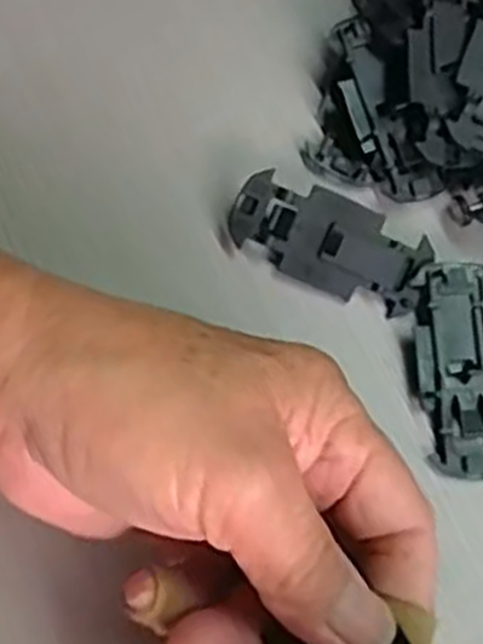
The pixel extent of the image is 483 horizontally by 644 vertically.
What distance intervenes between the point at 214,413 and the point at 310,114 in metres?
0.142

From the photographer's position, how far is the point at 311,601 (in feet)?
0.682

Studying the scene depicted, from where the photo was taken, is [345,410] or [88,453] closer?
[88,453]

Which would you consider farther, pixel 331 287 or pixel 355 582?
pixel 331 287

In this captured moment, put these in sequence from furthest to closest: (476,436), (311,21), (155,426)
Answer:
(311,21), (476,436), (155,426)

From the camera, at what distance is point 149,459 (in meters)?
0.187

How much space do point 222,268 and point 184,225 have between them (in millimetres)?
19

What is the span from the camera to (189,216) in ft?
0.944

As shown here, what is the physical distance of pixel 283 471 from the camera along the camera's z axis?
7.66 inches

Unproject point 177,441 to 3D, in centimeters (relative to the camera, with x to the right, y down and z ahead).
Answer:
(-1.4, 2.5, 18.8)

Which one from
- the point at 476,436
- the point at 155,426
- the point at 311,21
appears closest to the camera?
the point at 155,426

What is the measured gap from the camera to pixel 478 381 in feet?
0.925

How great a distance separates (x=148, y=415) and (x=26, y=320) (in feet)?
0.115

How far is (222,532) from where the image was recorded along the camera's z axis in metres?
0.195

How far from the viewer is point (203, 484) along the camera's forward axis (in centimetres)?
18.9

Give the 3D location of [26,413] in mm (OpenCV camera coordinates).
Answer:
(-48, 20, 195)

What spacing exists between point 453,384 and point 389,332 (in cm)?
2.5

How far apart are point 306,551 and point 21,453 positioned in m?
0.068

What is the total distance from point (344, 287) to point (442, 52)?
0.278ft

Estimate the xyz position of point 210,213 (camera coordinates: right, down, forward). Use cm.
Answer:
(-1.0, -3.6, 28.8)

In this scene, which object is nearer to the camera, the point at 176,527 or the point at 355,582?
the point at 176,527

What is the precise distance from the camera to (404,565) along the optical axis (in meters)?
0.223

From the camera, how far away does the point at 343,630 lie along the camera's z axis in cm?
21.1
